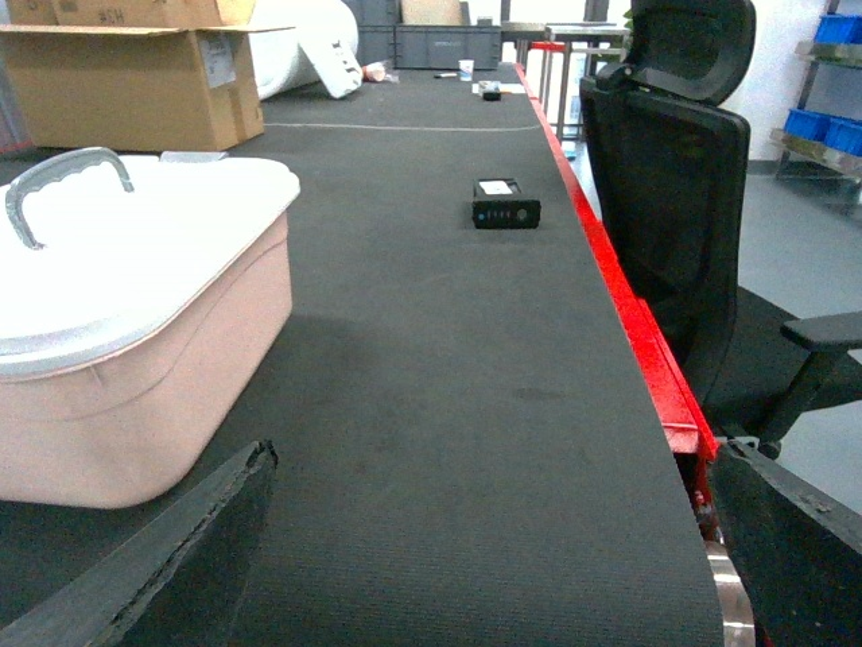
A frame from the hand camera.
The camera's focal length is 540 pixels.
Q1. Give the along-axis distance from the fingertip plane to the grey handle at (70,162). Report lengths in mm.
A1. 305

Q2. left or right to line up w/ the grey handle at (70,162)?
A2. left

